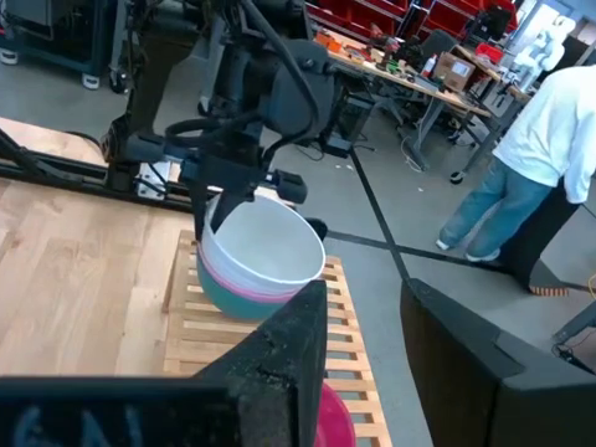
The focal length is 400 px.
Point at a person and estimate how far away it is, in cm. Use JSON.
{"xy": [545, 162], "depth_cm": 224.0}
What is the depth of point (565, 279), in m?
3.338
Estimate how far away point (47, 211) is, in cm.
70.7
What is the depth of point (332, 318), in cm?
56.3
